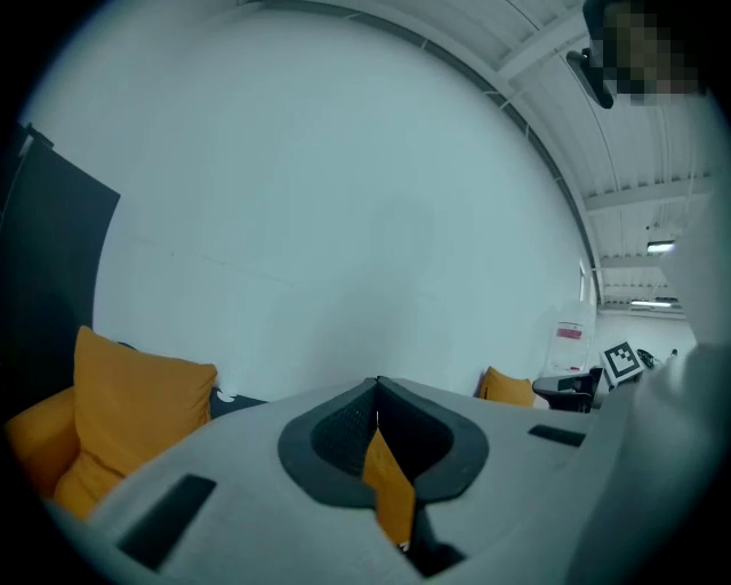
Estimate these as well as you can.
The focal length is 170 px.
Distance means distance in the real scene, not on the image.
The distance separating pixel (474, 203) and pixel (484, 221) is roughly 0.080 meters.
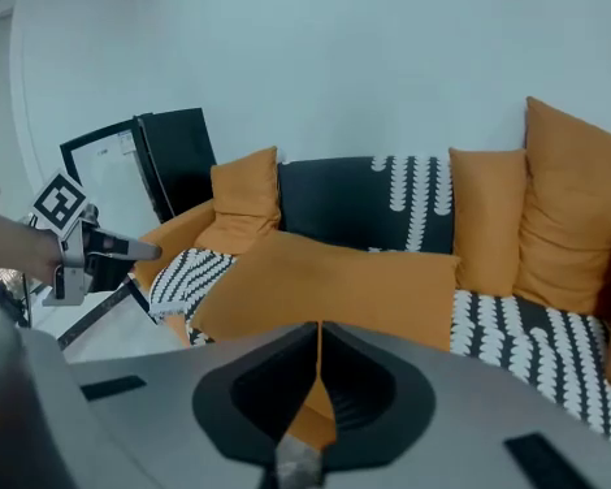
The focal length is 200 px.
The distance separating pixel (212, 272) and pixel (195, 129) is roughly 0.767 meters.
